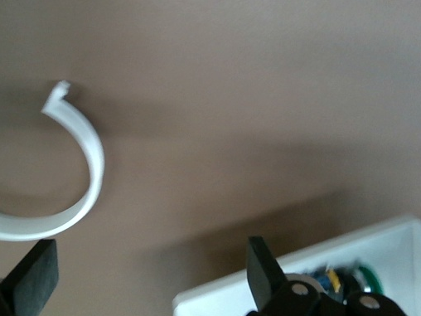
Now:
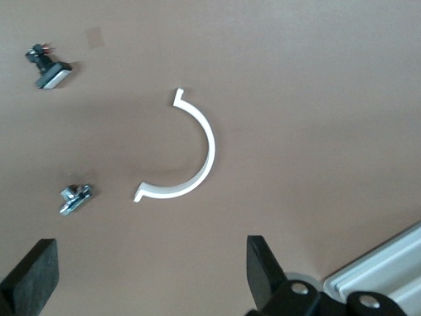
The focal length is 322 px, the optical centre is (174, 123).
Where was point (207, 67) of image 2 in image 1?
[119, 61]
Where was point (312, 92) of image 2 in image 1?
[261, 138]
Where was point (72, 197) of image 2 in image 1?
out of view
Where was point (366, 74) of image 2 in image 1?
[335, 133]
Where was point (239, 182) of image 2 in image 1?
[127, 229]
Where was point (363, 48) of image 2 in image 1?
[344, 98]
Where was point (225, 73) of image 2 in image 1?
[144, 78]
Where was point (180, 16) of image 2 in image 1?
out of view
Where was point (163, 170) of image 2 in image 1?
[16, 194]
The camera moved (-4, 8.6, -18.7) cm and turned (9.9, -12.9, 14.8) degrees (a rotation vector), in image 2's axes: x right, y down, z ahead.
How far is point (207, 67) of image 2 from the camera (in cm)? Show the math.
In image 1: (119, 61)
Lens distortion: small
Corrected for the turn = (119, 61) rotated by (-9.9, 12.9, -14.8) degrees = (185, 124)
Disparity in y = 124 - 67 = 57 px
Pixels from centre = 124 - 123 = 1 px
Depth = (focal length * move down - pixels from centre * move ahead) / disparity = (322 * 8.6 - 1 * (-18.7)) / 57 = (2769.2 - (-18.7)) / 57 = 2787.9 / 57 = 48.9 cm
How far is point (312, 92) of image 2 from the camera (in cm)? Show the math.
In image 1: (261, 138)
Lens distortion: small
Corrected for the turn = (261, 138) rotated by (-9.9, 12.9, -14.8) degrees = (356, 163)
Disparity in y = 163 - 92 = 71 px
Pixels from centre = 163 - 123 = 40 px
Depth = (focal length * move down - pixels from centre * move ahead) / disparity = (322 * 8.6 - 40 * (-18.7)) / 71 = (2769.2 - (-748)) / 71 = 3517.2 / 71 = 49.5 cm
